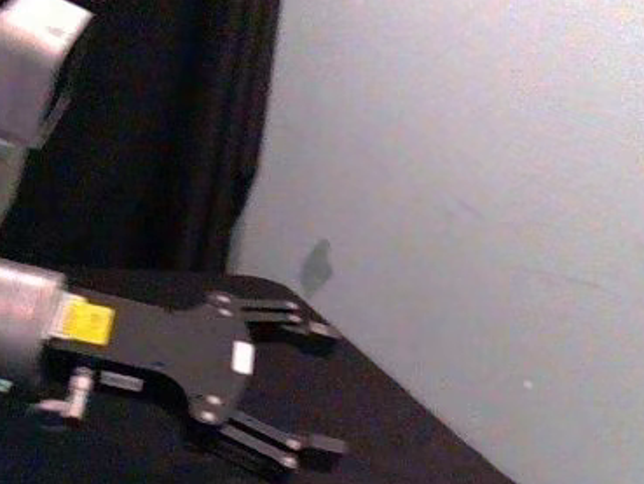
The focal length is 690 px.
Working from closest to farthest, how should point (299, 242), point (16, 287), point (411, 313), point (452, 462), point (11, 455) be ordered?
point (16, 287) < point (11, 455) < point (452, 462) < point (411, 313) < point (299, 242)

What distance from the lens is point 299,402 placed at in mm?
586

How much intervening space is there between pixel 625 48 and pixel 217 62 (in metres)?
0.547

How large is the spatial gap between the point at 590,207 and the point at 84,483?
1.304ft

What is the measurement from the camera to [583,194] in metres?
0.514

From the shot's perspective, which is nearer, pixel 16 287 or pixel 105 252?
pixel 16 287

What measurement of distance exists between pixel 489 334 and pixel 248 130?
49.1 cm

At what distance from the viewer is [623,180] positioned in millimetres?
488

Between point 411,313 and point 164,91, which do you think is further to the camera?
point 164,91

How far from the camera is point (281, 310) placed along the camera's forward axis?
1.244 ft

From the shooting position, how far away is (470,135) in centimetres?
61.8

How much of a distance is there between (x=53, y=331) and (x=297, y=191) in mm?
576

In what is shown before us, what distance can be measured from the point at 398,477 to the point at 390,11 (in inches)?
18.31

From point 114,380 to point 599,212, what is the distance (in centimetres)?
35.9

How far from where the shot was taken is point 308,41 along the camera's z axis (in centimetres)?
86.5

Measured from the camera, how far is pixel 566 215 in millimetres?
526

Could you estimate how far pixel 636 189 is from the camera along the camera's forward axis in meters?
0.480

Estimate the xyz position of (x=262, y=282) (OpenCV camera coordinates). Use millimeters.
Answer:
(-76, 52, 868)

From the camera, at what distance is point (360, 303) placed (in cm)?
73.9

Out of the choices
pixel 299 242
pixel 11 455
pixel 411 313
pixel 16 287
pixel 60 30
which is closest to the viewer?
pixel 60 30

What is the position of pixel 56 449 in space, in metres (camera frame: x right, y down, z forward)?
(-0.178, 0.139, 0.441)

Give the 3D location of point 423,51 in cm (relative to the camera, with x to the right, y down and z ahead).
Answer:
(9.5, -17.9, 67.9)

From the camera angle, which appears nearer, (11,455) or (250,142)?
(11,455)
